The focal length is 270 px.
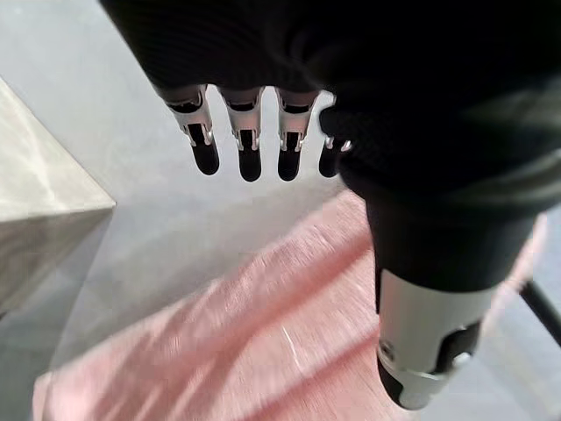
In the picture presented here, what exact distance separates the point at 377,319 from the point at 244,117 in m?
0.143

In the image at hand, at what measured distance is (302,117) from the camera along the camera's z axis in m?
0.139

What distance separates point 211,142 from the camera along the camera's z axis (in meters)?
0.158

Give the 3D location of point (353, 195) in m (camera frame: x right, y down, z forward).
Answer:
(0.045, -0.021, 0.183)

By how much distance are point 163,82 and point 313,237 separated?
0.122m

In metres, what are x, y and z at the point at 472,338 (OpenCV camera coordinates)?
(0.049, 0.029, 0.071)

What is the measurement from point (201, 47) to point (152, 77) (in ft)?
0.091

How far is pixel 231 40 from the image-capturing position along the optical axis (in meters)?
0.061

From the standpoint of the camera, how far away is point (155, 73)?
80 mm

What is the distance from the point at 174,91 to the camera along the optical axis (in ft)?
0.320

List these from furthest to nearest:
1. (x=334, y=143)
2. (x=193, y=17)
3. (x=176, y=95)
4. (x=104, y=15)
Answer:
(x=104, y=15)
(x=334, y=143)
(x=176, y=95)
(x=193, y=17)

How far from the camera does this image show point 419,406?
0.106 m

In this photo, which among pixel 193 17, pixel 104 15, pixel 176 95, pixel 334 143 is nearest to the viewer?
pixel 193 17

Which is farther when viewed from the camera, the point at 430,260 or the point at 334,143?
the point at 334,143

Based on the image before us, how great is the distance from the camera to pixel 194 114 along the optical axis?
5.08 inches

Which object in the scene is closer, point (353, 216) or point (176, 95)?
point (176, 95)

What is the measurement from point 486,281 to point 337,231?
112mm

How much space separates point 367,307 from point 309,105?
0.396ft

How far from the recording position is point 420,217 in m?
0.061

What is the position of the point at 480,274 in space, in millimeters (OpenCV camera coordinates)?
(46, 12, 65)

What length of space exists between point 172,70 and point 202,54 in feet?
0.046

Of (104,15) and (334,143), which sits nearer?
(334,143)

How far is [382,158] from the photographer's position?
2.27 inches
